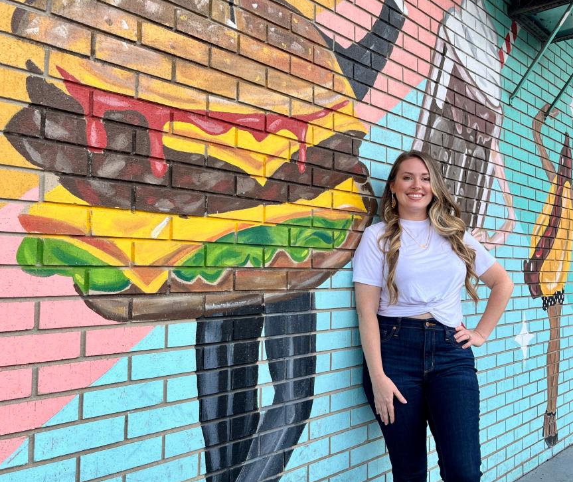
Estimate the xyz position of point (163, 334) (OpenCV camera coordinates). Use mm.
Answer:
(-431, 325, 1856)

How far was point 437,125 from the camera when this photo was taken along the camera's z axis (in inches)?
130

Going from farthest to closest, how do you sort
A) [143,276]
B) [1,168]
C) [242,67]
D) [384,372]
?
[384,372], [242,67], [143,276], [1,168]

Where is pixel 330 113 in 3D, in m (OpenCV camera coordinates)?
(0.21, -0.60, 2.53)

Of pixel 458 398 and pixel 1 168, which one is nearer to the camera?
pixel 1 168

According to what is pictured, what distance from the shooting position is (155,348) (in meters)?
1.84

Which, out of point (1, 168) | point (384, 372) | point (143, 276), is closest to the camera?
point (1, 168)

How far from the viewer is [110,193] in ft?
5.66

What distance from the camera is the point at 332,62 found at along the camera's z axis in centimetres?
255

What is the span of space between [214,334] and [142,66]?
3.28 feet

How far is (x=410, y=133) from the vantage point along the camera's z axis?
3.07m

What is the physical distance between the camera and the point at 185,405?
76.4 inches

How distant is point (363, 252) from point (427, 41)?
147 cm

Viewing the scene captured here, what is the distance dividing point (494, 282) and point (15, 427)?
2413 millimetres

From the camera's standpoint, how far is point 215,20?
2046 millimetres

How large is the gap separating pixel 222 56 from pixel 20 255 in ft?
3.49

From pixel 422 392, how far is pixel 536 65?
3195mm

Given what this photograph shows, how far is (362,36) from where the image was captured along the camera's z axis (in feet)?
8.93

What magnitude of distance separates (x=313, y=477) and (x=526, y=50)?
3.74 meters

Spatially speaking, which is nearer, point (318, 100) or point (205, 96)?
point (205, 96)

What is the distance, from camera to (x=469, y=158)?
358 centimetres

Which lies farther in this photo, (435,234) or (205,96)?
(435,234)

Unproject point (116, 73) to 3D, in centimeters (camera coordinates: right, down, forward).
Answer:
(-56, -55, 175)
